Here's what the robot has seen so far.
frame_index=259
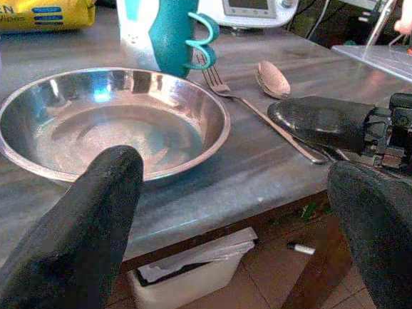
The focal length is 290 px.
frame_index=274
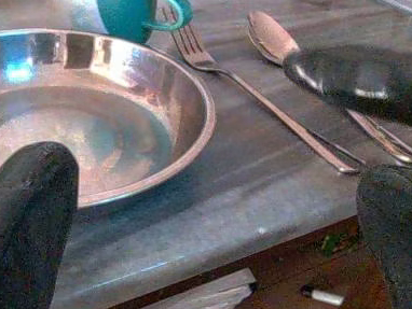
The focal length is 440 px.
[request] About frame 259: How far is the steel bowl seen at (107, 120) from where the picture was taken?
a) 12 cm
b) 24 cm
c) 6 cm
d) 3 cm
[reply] b) 24 cm
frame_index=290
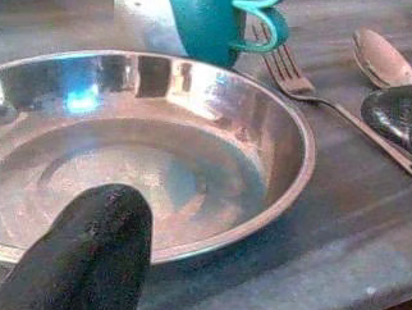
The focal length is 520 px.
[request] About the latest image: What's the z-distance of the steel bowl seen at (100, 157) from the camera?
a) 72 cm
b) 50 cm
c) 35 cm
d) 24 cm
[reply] d) 24 cm
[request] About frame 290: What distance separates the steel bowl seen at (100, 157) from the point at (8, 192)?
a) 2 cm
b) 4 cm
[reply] b) 4 cm
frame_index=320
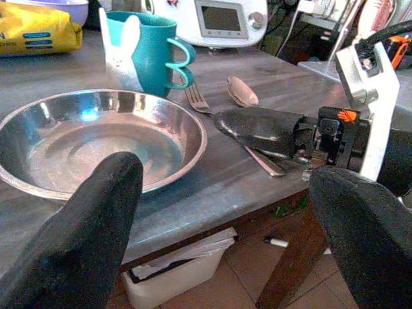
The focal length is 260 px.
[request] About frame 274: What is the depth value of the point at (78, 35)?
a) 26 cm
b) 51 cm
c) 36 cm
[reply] a) 26 cm
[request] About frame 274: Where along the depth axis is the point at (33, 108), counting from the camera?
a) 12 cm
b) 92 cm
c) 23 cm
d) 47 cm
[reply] c) 23 cm
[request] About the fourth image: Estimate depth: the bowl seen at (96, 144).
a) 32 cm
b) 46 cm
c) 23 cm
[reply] c) 23 cm
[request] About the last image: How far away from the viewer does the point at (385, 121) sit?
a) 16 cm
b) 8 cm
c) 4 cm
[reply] a) 16 cm
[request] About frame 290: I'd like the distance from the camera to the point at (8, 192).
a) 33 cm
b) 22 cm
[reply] b) 22 cm
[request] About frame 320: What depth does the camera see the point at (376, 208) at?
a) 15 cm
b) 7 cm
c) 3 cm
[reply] b) 7 cm
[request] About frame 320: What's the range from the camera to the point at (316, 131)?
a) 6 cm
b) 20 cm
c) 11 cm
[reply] b) 20 cm
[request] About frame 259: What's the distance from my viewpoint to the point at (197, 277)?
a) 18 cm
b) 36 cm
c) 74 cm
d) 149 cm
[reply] c) 74 cm
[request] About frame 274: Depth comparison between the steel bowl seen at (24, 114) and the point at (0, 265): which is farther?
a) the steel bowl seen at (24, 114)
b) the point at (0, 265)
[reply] a) the steel bowl seen at (24, 114)
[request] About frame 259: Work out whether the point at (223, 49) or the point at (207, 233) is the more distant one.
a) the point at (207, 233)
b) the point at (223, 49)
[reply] b) the point at (223, 49)
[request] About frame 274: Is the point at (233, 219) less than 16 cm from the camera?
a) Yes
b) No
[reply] b) No
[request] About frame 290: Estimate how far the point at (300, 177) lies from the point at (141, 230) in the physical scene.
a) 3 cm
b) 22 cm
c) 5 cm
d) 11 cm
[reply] d) 11 cm
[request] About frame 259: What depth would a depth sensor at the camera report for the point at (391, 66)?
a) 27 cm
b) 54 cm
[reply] b) 54 cm
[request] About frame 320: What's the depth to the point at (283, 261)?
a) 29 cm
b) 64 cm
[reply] b) 64 cm
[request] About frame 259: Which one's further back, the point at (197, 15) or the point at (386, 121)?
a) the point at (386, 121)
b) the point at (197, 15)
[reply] b) the point at (197, 15)
